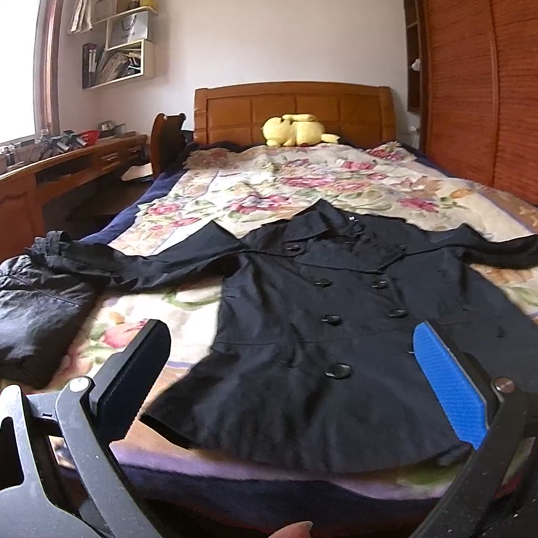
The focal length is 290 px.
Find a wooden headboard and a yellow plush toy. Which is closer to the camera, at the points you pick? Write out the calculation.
Wooden headboard: pixel (359, 112), depth ≈ 183.7 cm
Yellow plush toy: pixel (293, 129), depth ≈ 162.6 cm
Depths: 162.6 < 183.7
Answer: yellow plush toy
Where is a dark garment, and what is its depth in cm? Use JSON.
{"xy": [312, 378], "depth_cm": 26.5}
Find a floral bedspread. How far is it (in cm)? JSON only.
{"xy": [244, 191], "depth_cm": 99.4}
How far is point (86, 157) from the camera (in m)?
1.207
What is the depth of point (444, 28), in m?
1.115
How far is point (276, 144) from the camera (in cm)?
165.4
